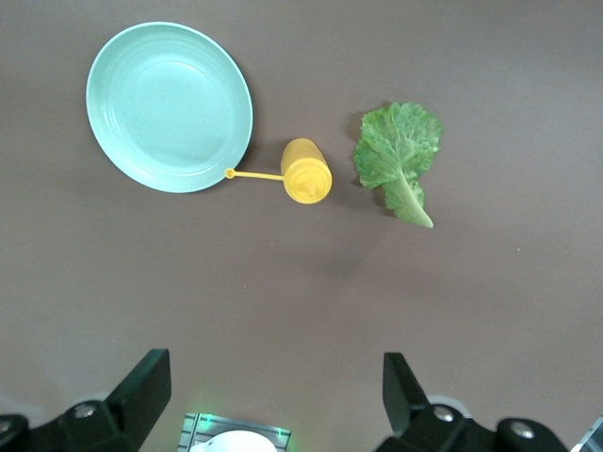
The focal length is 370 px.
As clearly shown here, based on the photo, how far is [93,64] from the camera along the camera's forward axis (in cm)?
41.4

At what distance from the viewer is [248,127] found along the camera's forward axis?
45.1 centimetres

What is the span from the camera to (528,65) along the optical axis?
463 millimetres

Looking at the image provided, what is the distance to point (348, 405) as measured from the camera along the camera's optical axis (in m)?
0.664

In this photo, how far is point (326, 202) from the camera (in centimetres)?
52.0

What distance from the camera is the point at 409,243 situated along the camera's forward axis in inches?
21.61

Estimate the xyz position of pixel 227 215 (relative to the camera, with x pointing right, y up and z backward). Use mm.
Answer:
(-109, 18, -520)

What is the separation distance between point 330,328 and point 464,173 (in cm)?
31.5

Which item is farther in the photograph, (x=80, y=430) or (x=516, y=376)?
(x=516, y=376)

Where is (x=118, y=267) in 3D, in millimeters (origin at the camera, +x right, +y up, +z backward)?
(-278, -60, -543)

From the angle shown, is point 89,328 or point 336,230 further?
point 89,328

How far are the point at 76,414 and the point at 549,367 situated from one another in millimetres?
777

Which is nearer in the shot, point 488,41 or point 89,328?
point 488,41

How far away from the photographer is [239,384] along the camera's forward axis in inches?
25.03

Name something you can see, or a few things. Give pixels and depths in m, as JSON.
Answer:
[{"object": "yellow squeeze bottle", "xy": [306, 171], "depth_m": 0.352}, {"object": "mint-green plate", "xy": [171, 105], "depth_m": 0.458}, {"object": "green lettuce leaf", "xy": [398, 152], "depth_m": 0.477}]

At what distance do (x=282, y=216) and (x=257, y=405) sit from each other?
36.6 cm

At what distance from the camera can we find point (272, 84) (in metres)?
0.459

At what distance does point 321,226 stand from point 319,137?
0.416 ft
